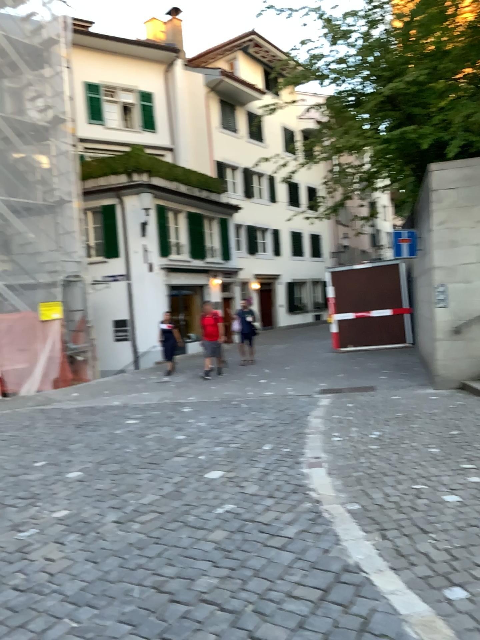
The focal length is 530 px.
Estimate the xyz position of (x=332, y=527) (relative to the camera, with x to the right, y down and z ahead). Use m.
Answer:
(0.60, 1.37, 3.40)

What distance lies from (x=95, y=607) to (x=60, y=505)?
1620 mm

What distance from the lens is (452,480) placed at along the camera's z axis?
4004 millimetres

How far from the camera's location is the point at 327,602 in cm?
256

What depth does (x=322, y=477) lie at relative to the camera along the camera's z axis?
14.4ft

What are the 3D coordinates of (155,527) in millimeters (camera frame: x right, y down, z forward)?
(-560, 1433, 3568)

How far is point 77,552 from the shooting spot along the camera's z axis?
10.7 ft

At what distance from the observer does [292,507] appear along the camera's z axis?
380 centimetres

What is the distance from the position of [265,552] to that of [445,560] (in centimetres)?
98

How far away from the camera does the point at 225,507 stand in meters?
3.87

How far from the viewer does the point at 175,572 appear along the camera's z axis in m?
2.93

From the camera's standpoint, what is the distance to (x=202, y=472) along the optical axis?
4.74m

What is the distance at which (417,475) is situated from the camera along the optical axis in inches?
165

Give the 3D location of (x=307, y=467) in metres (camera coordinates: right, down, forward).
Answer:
(0.60, 1.35, 4.68)
